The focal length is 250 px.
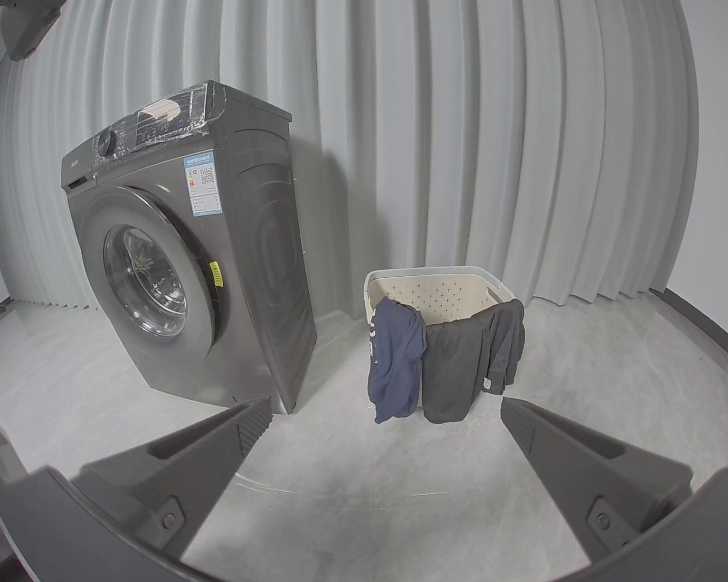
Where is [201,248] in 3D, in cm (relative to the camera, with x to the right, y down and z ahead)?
(-32.5, -8.0, 44.0)

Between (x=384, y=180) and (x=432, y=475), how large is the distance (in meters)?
0.974

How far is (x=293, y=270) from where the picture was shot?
746 mm

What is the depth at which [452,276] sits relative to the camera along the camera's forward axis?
762mm

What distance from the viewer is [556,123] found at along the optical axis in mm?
667

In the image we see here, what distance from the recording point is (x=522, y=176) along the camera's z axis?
850 millimetres

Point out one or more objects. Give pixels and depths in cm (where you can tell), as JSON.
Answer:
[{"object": "basket", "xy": [441, 293], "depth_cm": 78.5}, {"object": "dark skirting board", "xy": [712, 335]}, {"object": "navy garment", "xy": [396, 360], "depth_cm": 50.3}]

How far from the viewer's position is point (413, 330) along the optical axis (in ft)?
1.671

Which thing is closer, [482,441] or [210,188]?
[210,188]

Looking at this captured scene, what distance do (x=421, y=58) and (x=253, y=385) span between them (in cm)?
116.5

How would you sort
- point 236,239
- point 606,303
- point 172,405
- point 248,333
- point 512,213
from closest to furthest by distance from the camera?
point 236,239 → point 248,333 → point 172,405 → point 512,213 → point 606,303

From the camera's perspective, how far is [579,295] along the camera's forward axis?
3.554 ft

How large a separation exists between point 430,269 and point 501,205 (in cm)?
43.8

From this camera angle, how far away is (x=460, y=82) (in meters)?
0.641

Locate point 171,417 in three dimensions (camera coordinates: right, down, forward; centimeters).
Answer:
(-65.1, 43.2, 66.5)

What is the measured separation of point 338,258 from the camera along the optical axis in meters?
1.035

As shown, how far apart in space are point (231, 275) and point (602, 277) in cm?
160.6

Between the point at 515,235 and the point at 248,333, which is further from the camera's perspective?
the point at 515,235
